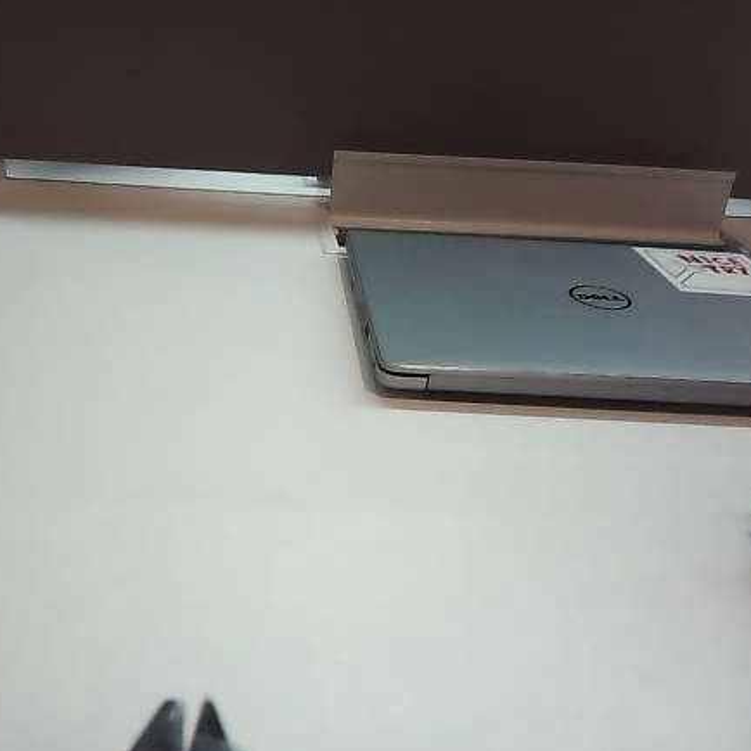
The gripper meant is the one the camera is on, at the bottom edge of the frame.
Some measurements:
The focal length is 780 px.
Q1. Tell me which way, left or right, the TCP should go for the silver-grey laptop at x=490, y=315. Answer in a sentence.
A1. To center on the silver-grey laptop at x=490, y=315, the arm must translate right.

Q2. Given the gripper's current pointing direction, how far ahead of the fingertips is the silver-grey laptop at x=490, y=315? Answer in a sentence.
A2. Depth-wise, along the approach, the silver-grey laptop at x=490, y=315 lies in front of the fingers by 0.406 m.

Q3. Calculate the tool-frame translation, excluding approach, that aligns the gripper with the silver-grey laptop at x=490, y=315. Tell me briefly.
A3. Move the gripper 0.148 m right and 0.106 m down.

